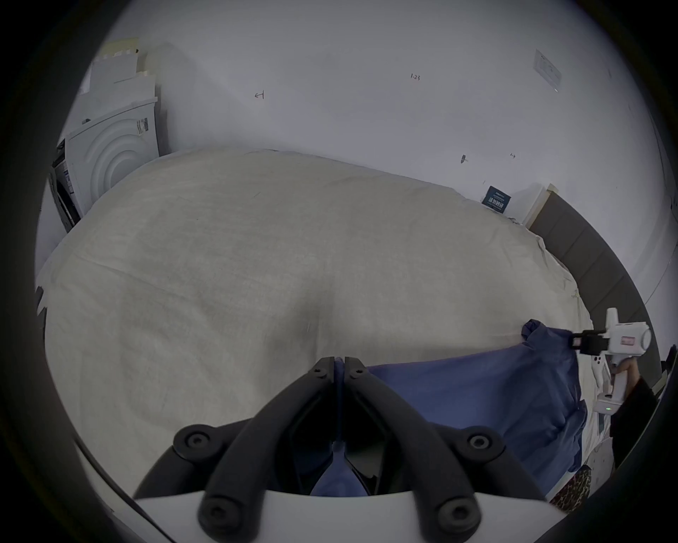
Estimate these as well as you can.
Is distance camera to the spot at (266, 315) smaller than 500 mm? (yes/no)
yes
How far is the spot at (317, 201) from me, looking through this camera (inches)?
18 in
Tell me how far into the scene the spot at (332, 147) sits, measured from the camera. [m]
0.79 m
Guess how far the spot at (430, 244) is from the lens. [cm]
42 cm
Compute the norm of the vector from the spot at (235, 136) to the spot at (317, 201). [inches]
29 in
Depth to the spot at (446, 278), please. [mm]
352 mm
